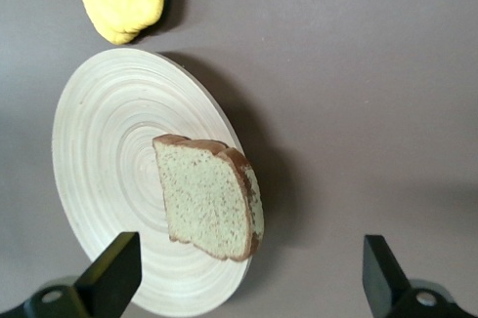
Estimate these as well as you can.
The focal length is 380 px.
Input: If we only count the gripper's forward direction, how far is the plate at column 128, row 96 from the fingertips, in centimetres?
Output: 26.0
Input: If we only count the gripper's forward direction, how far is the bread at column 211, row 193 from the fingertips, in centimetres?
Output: 17.7
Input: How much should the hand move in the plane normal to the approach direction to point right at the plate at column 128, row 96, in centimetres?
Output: 15.4 to the left, then 4.0 up
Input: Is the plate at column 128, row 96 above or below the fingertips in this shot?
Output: Above
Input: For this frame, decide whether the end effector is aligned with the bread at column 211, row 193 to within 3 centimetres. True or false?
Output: False
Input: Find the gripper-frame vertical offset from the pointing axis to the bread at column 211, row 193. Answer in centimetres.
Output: 4.2 down
